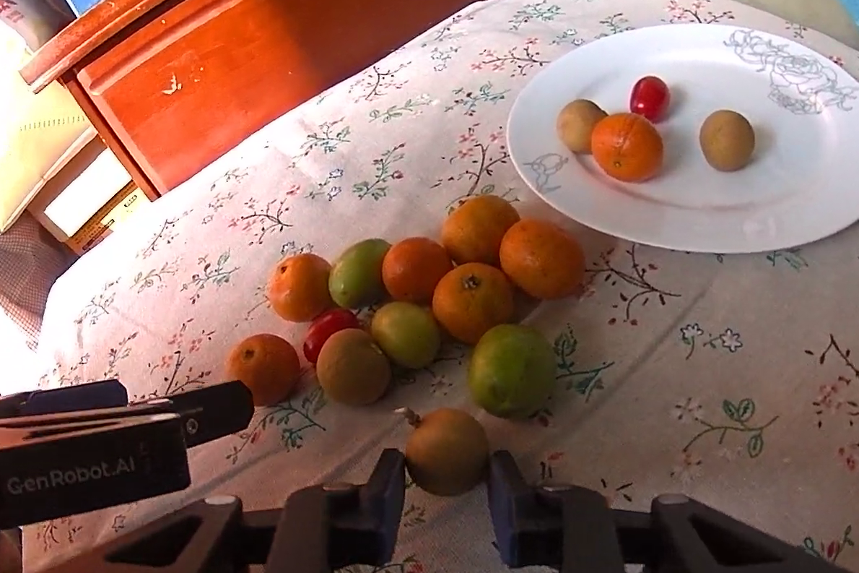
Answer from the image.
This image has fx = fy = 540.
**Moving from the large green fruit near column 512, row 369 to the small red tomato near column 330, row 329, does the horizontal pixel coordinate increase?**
no

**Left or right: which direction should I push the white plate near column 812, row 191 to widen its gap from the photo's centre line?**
right

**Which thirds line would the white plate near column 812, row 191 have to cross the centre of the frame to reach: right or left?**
left

